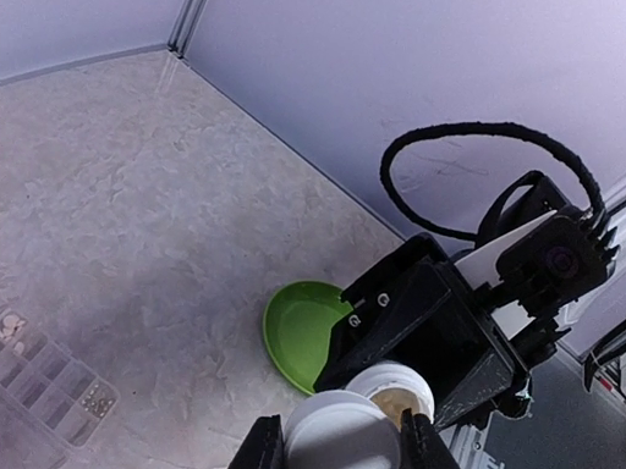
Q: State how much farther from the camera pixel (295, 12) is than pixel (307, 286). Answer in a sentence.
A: The difference in camera distance, pixel (295, 12) minus pixel (307, 286), is 18.8 centimeters.
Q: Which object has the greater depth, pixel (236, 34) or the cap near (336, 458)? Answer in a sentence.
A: Seen from the camera, of pixel (236, 34) and the cap near (336, 458) the further one is pixel (236, 34).
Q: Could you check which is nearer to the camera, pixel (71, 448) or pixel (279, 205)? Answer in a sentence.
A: Between pixel (71, 448) and pixel (279, 205), the one that comes first in depth is pixel (71, 448).
